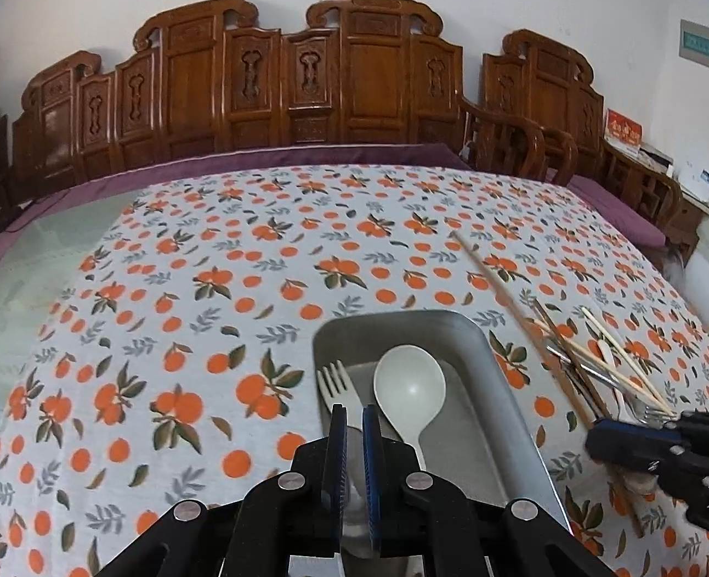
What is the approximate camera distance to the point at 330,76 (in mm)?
1105

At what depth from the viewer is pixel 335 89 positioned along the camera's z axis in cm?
112.8

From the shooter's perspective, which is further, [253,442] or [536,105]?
[536,105]

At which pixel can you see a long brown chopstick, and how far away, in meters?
[488, 271], 0.389 meters

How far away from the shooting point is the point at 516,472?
0.582 feet

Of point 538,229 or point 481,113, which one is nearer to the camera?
point 538,229

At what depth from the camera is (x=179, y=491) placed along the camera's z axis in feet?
0.576

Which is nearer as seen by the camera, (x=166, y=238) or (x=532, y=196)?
(x=166, y=238)

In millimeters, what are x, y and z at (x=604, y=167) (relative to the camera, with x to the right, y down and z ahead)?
(1216, -646, 1250)

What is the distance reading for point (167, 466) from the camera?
0.617ft

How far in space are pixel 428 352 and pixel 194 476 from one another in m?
0.202

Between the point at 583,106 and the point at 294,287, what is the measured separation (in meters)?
1.697

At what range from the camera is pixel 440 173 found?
667mm

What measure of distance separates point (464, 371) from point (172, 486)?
0.784 feet

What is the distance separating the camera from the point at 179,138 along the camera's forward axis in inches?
43.80

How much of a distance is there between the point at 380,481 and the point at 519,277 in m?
0.374

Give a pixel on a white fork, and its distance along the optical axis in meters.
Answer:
(337,385), 0.232 meters

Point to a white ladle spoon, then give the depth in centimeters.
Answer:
(410,382), 23.2 centimeters

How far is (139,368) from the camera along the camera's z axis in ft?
0.831

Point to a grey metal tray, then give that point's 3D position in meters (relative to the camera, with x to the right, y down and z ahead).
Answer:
(465, 330), at (0.084, 0.031, 0.244)

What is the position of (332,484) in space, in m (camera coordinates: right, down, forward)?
(-0.006, 0.050, 0.075)
